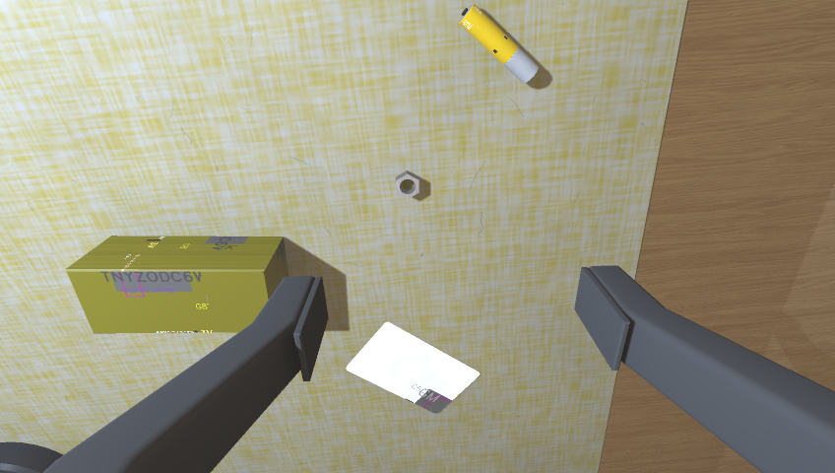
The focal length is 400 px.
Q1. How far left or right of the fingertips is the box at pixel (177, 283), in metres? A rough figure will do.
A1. 0.13 metres left.

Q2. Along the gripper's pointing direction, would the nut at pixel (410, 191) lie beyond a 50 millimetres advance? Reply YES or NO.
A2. YES.

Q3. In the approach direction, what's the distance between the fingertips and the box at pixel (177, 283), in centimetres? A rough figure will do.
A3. 8 centimetres.

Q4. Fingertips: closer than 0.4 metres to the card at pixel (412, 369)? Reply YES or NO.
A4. YES.

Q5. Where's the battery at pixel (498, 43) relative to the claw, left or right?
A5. Right.

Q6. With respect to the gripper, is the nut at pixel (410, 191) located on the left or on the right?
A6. Left.

